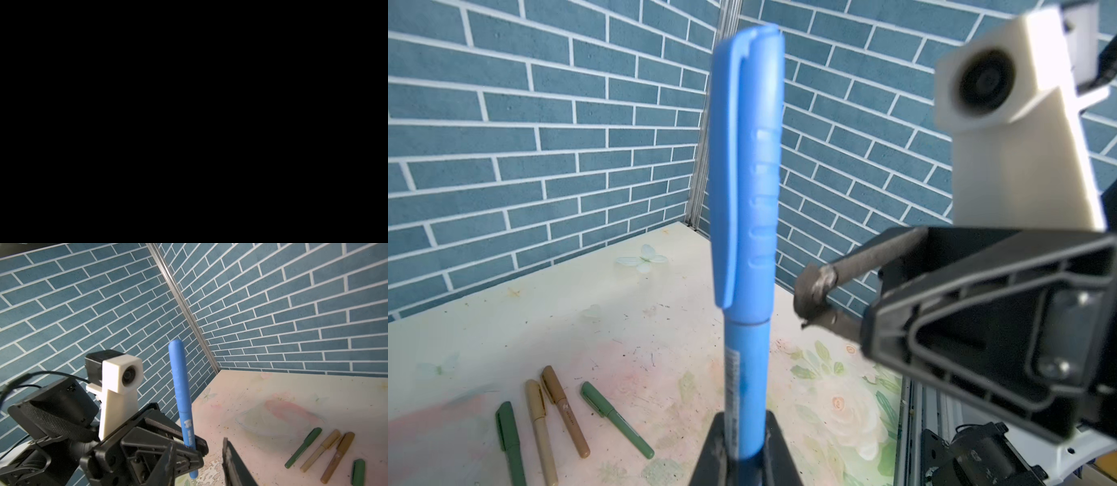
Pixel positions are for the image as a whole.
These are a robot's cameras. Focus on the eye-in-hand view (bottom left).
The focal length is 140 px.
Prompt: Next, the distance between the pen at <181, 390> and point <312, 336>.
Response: 549 millimeters

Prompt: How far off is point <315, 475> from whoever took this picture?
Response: 315 millimeters

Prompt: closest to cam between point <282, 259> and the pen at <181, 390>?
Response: the pen at <181, 390>

